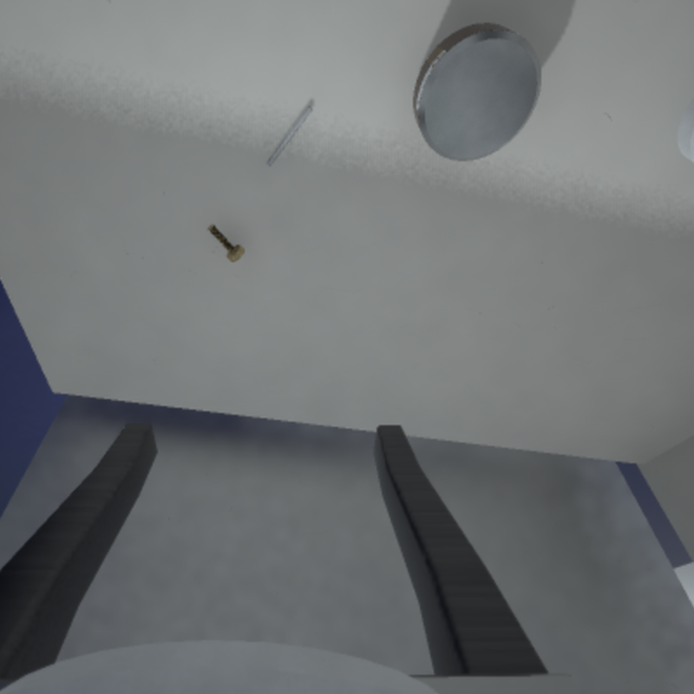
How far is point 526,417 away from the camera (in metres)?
0.672

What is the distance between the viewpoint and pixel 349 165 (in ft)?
1.165

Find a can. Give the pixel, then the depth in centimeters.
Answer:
(476, 91), 28.8 centimeters

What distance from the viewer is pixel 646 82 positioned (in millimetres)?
325

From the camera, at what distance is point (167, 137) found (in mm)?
326

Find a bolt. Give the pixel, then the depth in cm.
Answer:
(228, 245), 39.3 cm

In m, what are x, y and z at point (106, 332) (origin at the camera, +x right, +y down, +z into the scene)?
(-0.314, -0.020, 0.491)

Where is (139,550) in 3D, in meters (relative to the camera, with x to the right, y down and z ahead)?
(-0.290, 0.282, 0.537)

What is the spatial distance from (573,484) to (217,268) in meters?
0.772

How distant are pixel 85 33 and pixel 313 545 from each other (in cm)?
64.1

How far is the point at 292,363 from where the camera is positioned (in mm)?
552

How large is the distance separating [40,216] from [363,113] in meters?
0.328

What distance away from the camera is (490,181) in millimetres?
375

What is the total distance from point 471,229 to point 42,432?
2.785 metres

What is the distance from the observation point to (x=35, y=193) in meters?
0.352

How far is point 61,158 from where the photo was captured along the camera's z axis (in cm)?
33.1
